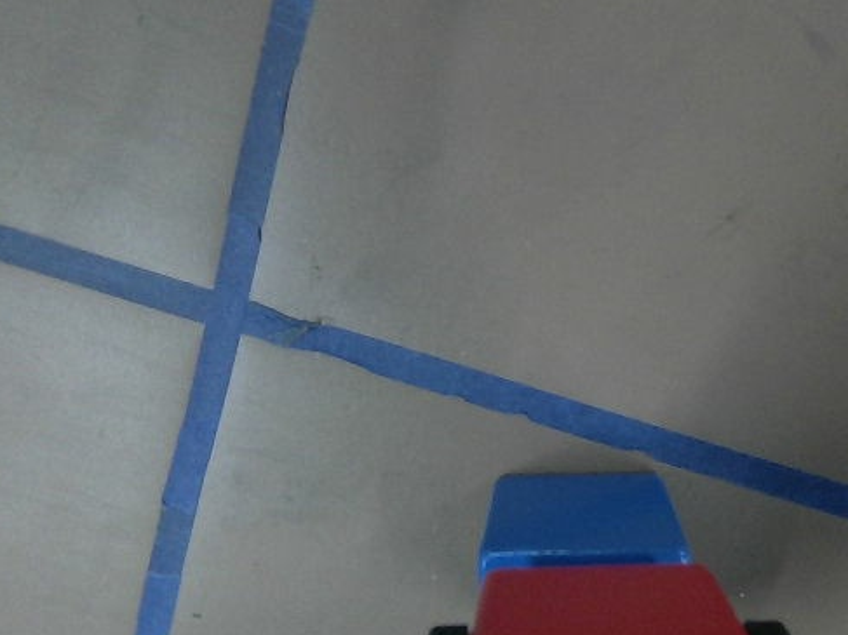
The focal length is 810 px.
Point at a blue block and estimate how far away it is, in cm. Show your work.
Location: (547, 519)
Endpoints: (486, 527), (674, 513)
Span in pixels = √((674 - 486)² + (527 - 513)²) = 189 px
Real span ≈ 4.7 cm
Distance = focal length × real span / span in pixels = 810 × 4.7 / 189 = 20.1 cm
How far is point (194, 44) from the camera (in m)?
0.21
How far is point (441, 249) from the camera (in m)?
0.22
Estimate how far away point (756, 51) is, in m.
0.21
